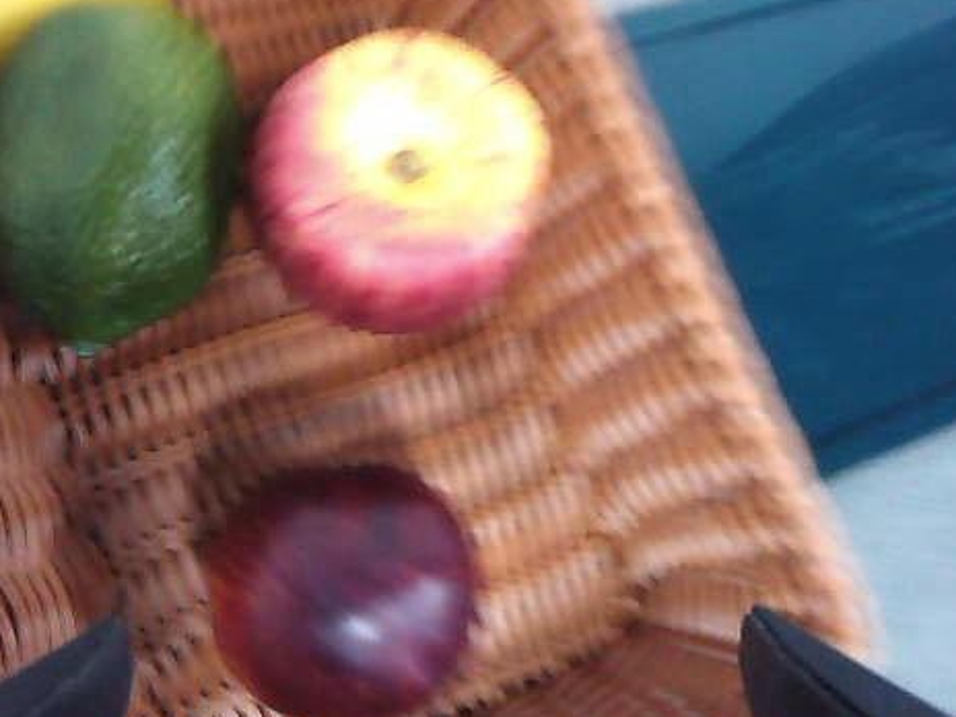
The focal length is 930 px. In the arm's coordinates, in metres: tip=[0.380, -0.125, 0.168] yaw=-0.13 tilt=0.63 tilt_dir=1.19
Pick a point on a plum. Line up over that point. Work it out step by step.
Plum: at (347, 588)
Spot straight below the gripper: (383, 646)
Error right in the image ~ -0.008 m
Error up in the image ~ 0.012 m
Image right, in the arm's axes = (cos(yaw), sin(yaw)) = (cos(-0.13), sin(-0.13)) = (0.992, -0.130)
Image up, in the arm's axes = (-sin(yaw), cos(yaw)) = (0.130, 0.992)
Move = error right * image right + error up * image up = -0.008 * (0.992, -0.130) + 0.012 * (0.130, 0.992) = (-0.006, 0.013) m
New position = tip + move = (0.380, -0.125) + (-0.006, 0.013) = (0.374, -0.112) m
Length of the move = sqrt((-0.006)**2 + 0.013**2) = 0.014 m
Already lined up (within 0.02 m)? 0.014 < 0.02, so yes
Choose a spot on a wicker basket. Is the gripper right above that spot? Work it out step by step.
Wicker basket: at (631, 437)
Spot straight below the gripper: (383, 646)
Error right in the image ~ 0.072 m
Error up in the image ~ 0.055 m
Image right, in the arm's axes = (cos(yaw), sin(yaw)) = (cos(-0.13), sin(-0.13)) = (0.992, -0.130)
Image up, in the arm's axes = (-sin(yaw), cos(yaw)) = (0.130, 0.992)
Move = error right * image right + error up * image up = 0.072 * (0.992, -0.130) + 0.055 * (0.130, 0.992) = (0.079, 0.045) m
New position = tip + move = (0.380, -0.125) + (0.079, 0.045) = (0.459, -0.080) m
Length of the move = sqrt(0.079**2 + 0.045**2) = 0.091 m
Lined up (within 0.02 m)? 0.091 >= 0.02, so no
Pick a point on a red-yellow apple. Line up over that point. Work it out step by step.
Red-yellow apple: at (400, 176)
Spot straight below the gripper: (383, 646)
Error right in the image ~ 0.002 m
Error up in the image ~ 0.102 m
Image right, in the arm's axes = (cos(yaw), sin(yaw)) = (cos(-0.13), sin(-0.13)) = (0.992, -0.130)
Image up, in the arm's axes = (-sin(yaw), cos(yaw)) = (0.130, 0.992)
Move = error right * image right + error up * image up = 0.002 * (0.992, -0.130) + 0.102 * (0.130, 0.992) = (0.015, 0.101) m
New position = tip + move = (0.380, -0.125) + (0.015, 0.101) = (0.395, -0.024) m
Length of the move = sqrt(0.015**2 + 0.101**2) = 0.102 m
Already lined up (within 0.02 m)? 0.102 >= 0.02, so no
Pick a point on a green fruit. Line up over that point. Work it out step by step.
Green fruit: at (106, 167)
Spot straight below the gripper: (383, 646)
Error right in the image ~ -0.062 m
Error up in the image ~ 0.103 m
Image right, in the arm's axes = (cos(yaw), sin(yaw)) = (cos(-0.13), sin(-0.13)) = (0.992, -0.130)
Image up, in the arm's axes = (-sin(yaw), cos(yaw)) = (0.130, 0.992)
Move = error right * image right + error up * image up = -0.062 * (0.992, -0.130) + 0.103 * (0.130, 0.992) = (-0.048, 0.110) m
New position = tip + move = (0.380, -0.125) + (-0.048, 0.110) = (0.332, -0.015) m
Length of the move = sqrt((-0.048)**2 + 0.110**2) = 0.120 m
Already lined up (within 0.02 m)? 0.120 >= 0.02, so no
